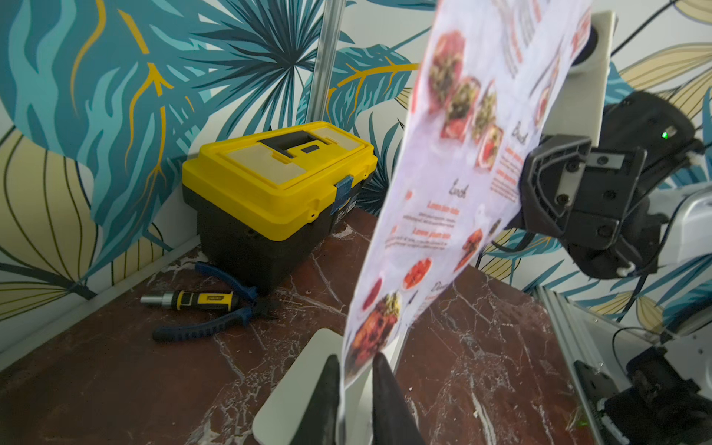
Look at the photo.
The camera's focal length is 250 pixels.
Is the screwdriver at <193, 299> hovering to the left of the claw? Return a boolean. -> true
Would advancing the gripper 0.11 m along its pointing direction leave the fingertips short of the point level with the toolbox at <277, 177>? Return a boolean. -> true
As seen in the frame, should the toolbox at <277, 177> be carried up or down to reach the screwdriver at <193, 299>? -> down
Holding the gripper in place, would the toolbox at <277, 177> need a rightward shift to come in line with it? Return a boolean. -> true
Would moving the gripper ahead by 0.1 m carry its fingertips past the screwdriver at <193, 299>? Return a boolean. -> false
